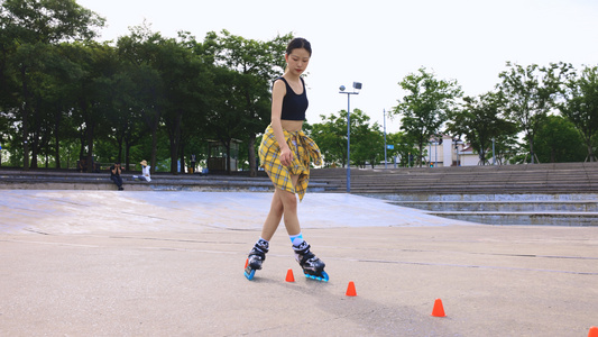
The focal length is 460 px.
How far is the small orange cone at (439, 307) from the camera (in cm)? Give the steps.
Edges: (438, 298), (439, 317)
Real size ≈ 10.3 cm
Size in the image = √((439 − 438)² + (317 − 298)²) = 19 px
Distance = focal length × real size ÷ size in the image = 460 × 10.3 ÷ 19 = 249.4 cm
